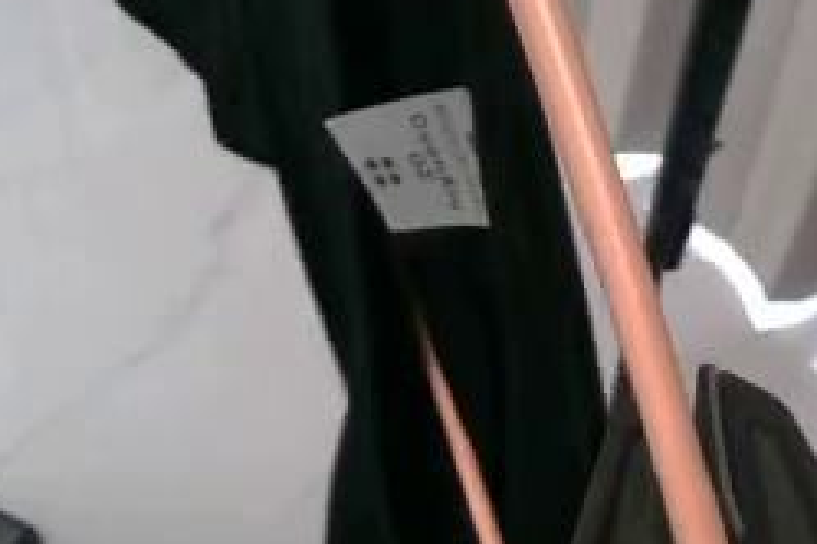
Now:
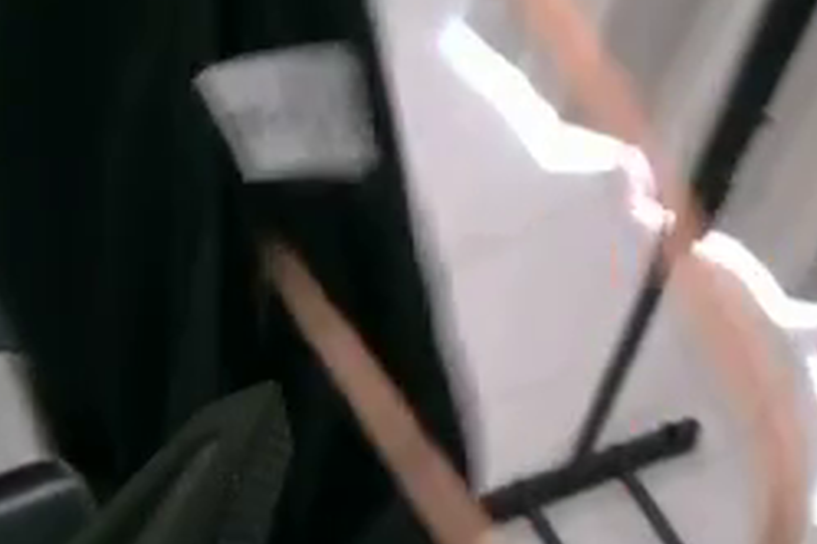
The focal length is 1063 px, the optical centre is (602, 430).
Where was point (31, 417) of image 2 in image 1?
out of view
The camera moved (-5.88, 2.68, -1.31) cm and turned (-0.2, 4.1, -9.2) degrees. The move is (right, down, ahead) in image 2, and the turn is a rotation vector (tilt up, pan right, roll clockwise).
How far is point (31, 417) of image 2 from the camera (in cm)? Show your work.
Match in image 1: out of view, so can't triangulate
Estimated depth ≈ 37.5 cm
